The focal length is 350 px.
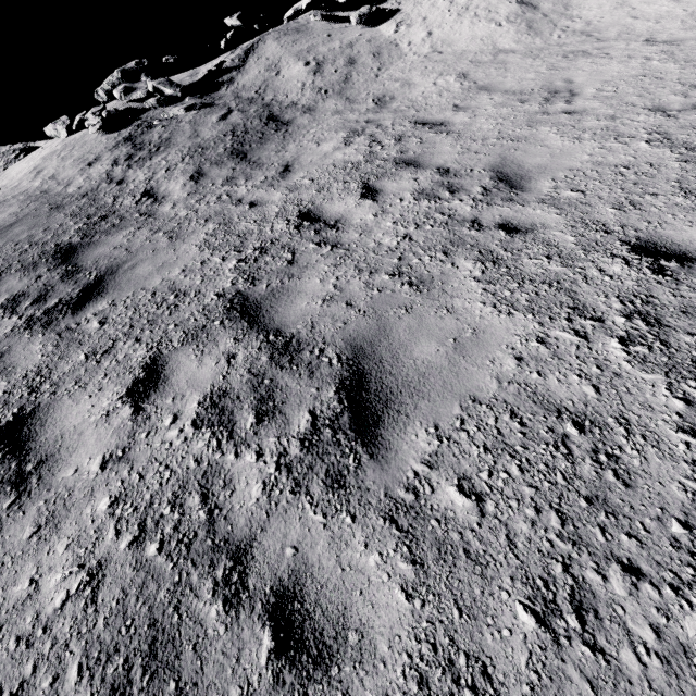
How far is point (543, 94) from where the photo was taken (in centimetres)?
720

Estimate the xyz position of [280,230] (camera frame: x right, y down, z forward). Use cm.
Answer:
(-99, -172, 508)

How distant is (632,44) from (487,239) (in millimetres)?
8693

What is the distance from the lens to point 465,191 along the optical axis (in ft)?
15.9

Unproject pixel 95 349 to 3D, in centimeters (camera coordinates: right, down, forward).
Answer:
(-259, 2, 357)

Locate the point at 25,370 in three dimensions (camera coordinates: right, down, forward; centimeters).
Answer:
(-323, 22, 349)

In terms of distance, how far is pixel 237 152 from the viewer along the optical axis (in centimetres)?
794

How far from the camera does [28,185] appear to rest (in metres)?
9.04

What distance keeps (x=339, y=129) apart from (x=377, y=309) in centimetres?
669

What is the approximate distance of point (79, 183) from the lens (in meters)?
8.30

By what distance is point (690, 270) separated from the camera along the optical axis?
2.99 m

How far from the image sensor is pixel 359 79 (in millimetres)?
10391

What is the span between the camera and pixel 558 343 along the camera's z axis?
268 centimetres

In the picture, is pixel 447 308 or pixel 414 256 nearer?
pixel 447 308

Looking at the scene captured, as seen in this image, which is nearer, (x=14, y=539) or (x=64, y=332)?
(x=14, y=539)

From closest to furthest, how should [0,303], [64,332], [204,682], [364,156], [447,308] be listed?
[204,682], [447,308], [64,332], [0,303], [364,156]

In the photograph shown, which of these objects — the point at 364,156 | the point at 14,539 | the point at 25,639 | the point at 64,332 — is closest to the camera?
the point at 25,639

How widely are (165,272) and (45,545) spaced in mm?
3398

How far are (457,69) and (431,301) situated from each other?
9608mm

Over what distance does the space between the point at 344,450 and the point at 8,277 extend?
611 cm

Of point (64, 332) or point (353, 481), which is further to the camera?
point (64, 332)

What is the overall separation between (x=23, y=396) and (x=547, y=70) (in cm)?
1146

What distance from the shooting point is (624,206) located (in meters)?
3.85
